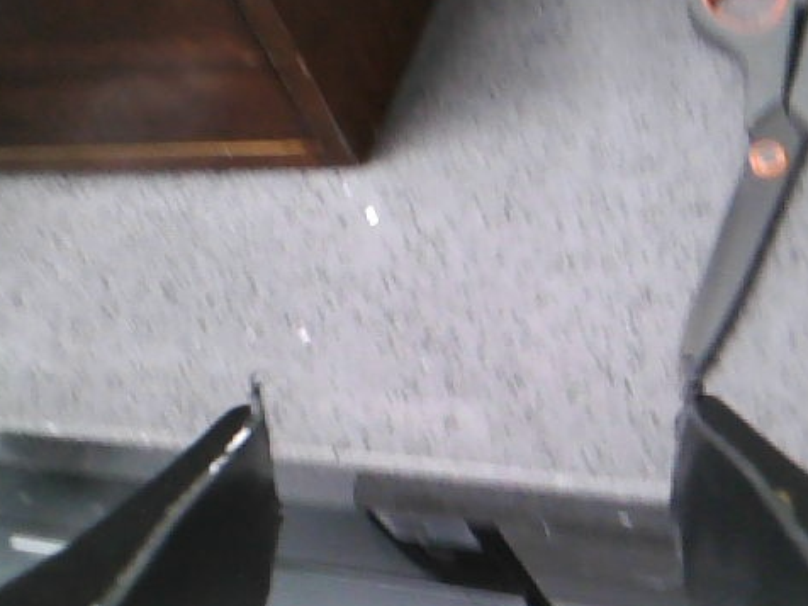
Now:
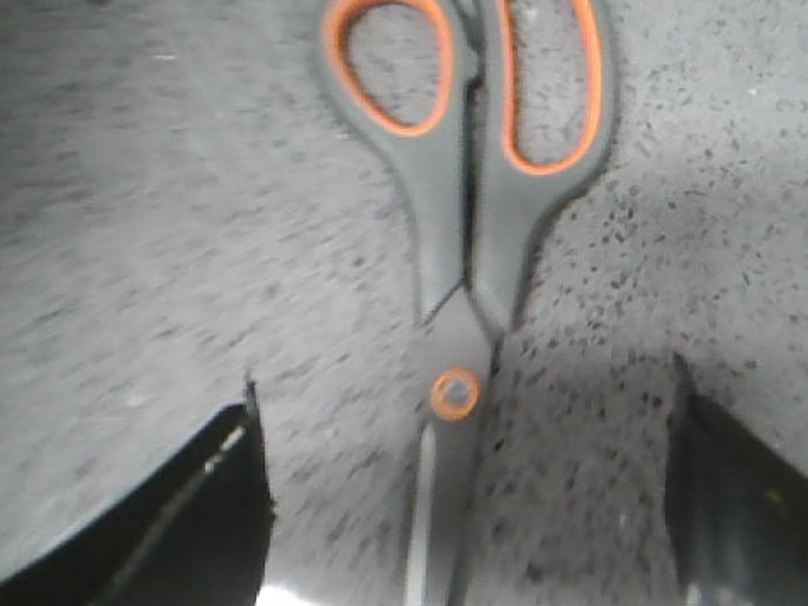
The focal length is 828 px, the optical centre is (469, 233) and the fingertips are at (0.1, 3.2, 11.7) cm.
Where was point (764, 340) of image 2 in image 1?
out of view
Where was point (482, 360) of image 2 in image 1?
[792, 144]
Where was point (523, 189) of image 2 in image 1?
out of view
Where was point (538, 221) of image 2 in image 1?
out of view
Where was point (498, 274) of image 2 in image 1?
out of view
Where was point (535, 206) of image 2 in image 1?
out of view
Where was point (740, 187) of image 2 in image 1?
out of view
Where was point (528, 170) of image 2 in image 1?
out of view
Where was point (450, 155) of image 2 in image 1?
[780, 38]
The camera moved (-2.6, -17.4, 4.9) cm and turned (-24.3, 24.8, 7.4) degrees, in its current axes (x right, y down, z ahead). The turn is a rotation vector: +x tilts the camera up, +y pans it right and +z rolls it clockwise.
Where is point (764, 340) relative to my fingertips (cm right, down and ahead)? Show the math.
Match in image 1: out of view, so can't triangulate
Estimated depth: about 20.8 cm
Right of the camera = (x - centre x) * depth / focal length = (764 - 469) * 20.8 / 828 = 7.4 cm
Down from the camera = (y - centre y) * depth / focal length = (340 - 233) * 20.8 / 828 = 2.7 cm
From the fingertips = (right, down, depth) - fingertips = (7.4, 2.7, 20.8) - (0.1, 3.2, 11.7) = (7.3, -0.5, 9.1) cm
Between the fingers? no
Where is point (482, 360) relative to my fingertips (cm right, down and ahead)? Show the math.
Match in image 1: (792, 144)
Lens distortion: small
With the camera's turn undone = (792, 144) rotated by (24.3, -24.8, -7.4) degrees = (394, -259)
Shift in y = -259 - 360 = -619 px
Pixels from centre = -259 - 233 = -492 px
Depth = (focal length * move down - pixels from centre * move ahead) / shift = (828 * (-17.4) - (-492) * 4.9) / (-619) = (-14407.2 - (-2410.8)) / (-619) = -11996.4 / (-619) = 19.4 cm
Right of the camera = (x - centre x) * depth / focal length = (482 - 469) * 19.4 / 828 = 0.3 cm
Down from the camera = (y - centre y) * depth / focal length = (360 - 233) * 19.4 / 828 = 3.0 cm
From the fingertips = (right, down, depth) - fingertips = (0.3, 3.0, 19.4) - (0.1, 3.2, 11.7) = (0.2, -0.2, 7.7) cm
Between the fingers? no
